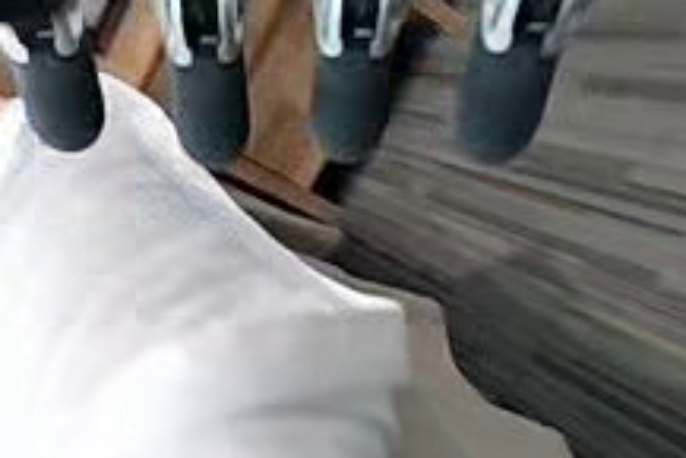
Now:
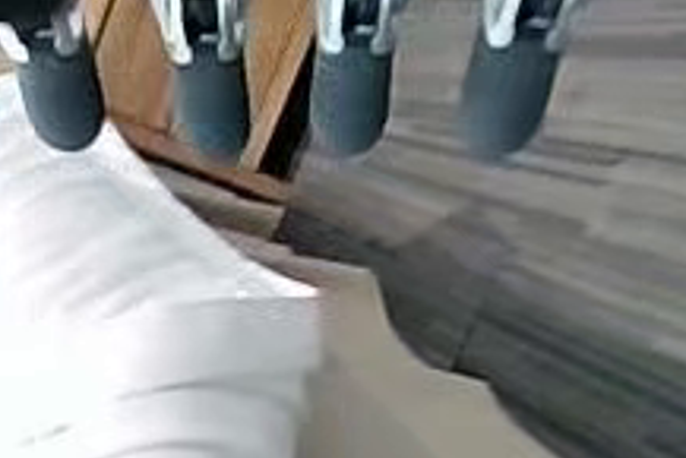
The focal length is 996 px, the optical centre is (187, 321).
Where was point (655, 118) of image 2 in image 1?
out of view
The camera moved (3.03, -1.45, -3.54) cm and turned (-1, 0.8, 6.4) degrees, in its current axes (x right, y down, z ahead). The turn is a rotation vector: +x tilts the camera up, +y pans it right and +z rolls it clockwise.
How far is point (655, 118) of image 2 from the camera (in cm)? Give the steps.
Same point in image 1: out of view, so can't triangulate
Depth ≈ 90.9 cm
